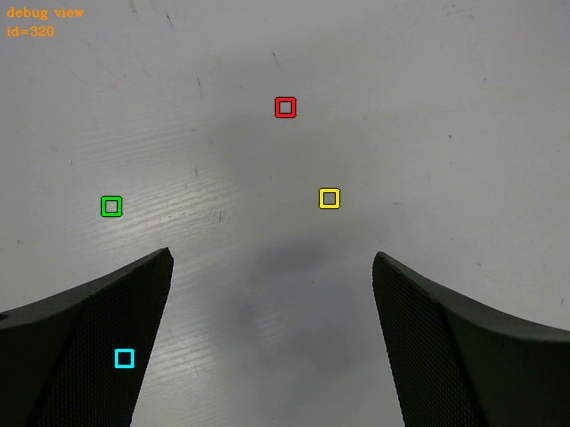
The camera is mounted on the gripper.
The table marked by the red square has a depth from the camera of 10.9 inches.
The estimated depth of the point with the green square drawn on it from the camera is 10.0 inches.
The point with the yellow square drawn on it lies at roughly 11.0 inches from the camera.
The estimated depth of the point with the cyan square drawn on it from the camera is 4.2 inches.
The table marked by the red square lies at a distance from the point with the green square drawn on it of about 6.0 inches.
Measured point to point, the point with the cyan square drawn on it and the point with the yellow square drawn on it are 7.9 inches apart.
